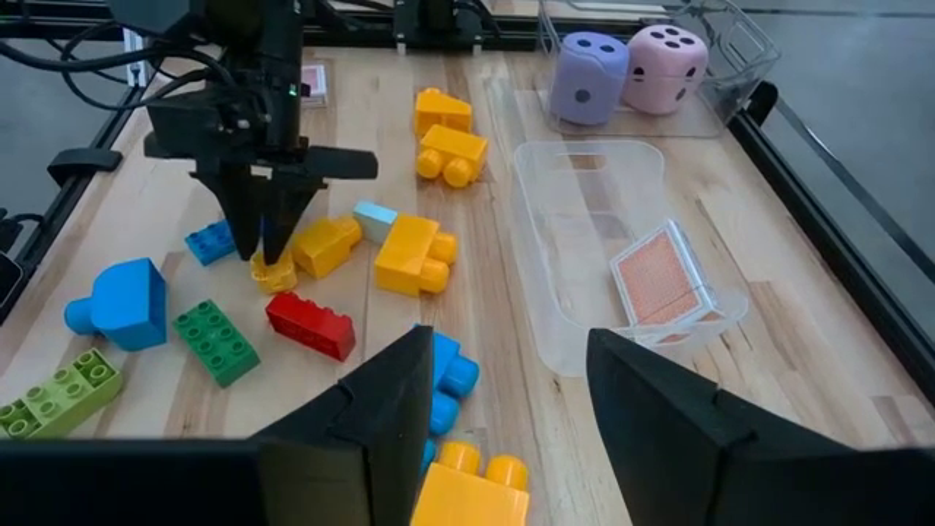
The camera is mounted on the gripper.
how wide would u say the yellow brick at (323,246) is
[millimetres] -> Something like 41 mm.
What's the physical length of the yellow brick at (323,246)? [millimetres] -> 61 mm end to end.
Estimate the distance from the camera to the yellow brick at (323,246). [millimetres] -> Estimated at 397 mm.
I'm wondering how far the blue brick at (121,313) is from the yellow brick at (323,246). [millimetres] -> My estimate is 150 mm.
